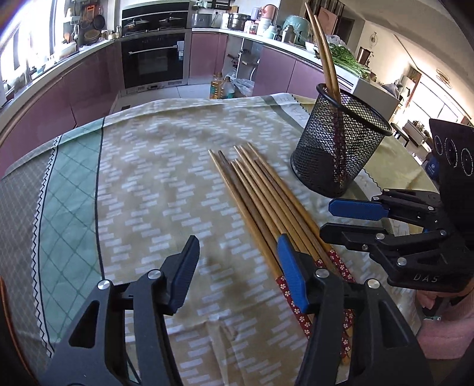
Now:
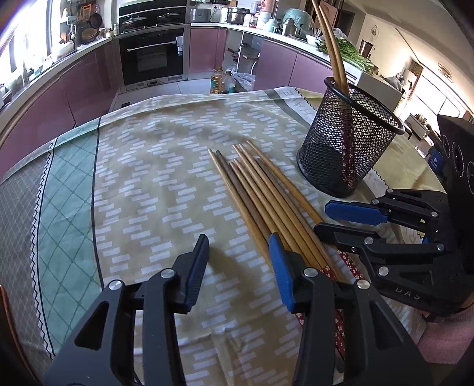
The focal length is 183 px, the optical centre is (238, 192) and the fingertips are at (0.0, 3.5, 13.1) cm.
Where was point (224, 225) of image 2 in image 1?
[220, 219]
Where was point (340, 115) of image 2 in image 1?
[331, 119]
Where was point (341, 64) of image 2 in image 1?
[333, 70]
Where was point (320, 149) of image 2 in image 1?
[312, 151]
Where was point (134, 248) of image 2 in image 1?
[135, 239]
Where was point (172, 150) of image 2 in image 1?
[173, 150]
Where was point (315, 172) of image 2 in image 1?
[307, 173]
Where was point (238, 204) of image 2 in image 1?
[236, 201]
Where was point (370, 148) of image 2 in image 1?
[359, 150]
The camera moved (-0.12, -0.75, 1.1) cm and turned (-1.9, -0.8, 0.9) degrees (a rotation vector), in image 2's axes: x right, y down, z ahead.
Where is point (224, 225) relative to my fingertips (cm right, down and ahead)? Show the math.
In image 1: (220, 219)
Lens distortion: small
Corrected for the turn = (220, 219) rotated by (1.9, 0.8, -0.9) degrees = (223, 213)
Disparity in y = 213 - 225 = -12 px
Pixels from centre = 213 - 192 = 21 px
Depth = (focal length * move down - pixels from centre * move ahead) / disparity = (183 * (-0.75) - 21 * 1.1) / (-12) = (-137.25 - 23.1) / (-12) = -160.35 / (-12) = 13.4 cm
Right of the camera = (x - centre x) * depth / focal length = (224 - 238) * 13.4 / 183 = -1.0 cm
Down from the camera = (y - centre y) * depth / focal length = (225 - 192) * 13.4 / 183 = 2.4 cm
From the fingertips = (right, down, depth) - fingertips = (-1.0, 2.4, 13.4) - (0.0, 3.5, 13.1) = (-1.0, -1.1, 0.3) cm
Between the fingers? maybe
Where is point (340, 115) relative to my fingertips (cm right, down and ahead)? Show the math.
In image 1: (331, 119)
Lens distortion: too large to triangulate
Depth ≈ 12.1 cm
Right of the camera ≈ 8.2 cm
Down from the camera ≈ -6.2 cm
From the fingertips = (right, down, depth) - fingertips = (8.2, -6.2, 12.1) - (0.0, 3.5, 13.1) = (8.2, -9.7, -1.0) cm
Between the fingers? no
